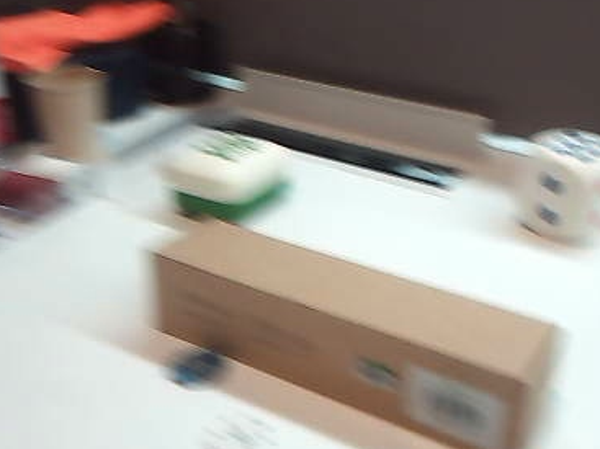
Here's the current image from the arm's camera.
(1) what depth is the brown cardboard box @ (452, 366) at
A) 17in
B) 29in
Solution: A
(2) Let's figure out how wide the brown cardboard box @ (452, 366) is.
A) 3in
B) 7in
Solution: A
